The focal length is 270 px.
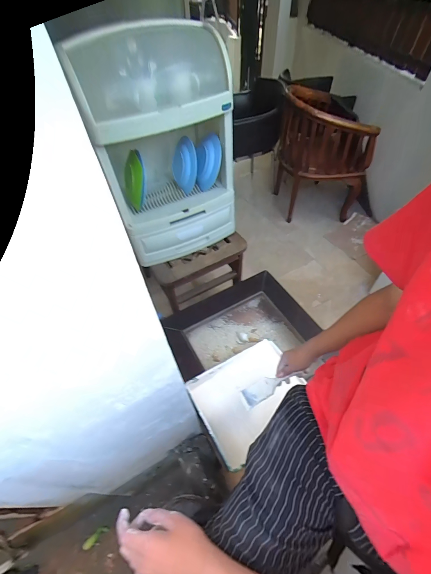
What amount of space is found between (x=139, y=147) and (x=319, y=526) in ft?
4.196

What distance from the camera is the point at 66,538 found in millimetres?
1124

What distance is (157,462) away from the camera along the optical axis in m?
0.969

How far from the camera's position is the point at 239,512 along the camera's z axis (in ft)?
1.268

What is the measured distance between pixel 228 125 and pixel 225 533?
108.2 centimetres

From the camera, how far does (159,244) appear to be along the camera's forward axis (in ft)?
3.590

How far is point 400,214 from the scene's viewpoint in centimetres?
25.5

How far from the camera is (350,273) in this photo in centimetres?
170.2

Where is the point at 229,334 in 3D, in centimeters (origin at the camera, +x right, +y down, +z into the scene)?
(5.8, 20.3, 113.3)

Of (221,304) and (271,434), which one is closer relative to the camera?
(271,434)

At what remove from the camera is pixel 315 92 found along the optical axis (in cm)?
169.8

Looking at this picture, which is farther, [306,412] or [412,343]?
[306,412]

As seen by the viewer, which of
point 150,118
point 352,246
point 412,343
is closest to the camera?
point 412,343

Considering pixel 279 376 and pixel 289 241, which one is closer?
pixel 279 376

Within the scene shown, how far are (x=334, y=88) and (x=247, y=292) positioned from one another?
2.146 meters

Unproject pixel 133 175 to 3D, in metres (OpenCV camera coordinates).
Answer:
(-0.312, -0.421, 1.011)

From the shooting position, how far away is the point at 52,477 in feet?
1.922

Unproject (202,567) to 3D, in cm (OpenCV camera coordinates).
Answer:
(-1.7, 35.1, 33.1)

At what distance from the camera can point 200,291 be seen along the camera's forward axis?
54.31 inches

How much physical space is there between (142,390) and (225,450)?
1.261 ft

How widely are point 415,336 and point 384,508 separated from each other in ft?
0.650

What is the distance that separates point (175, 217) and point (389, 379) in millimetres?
931

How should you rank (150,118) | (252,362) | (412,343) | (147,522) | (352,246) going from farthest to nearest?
(352,246)
(252,362)
(150,118)
(147,522)
(412,343)
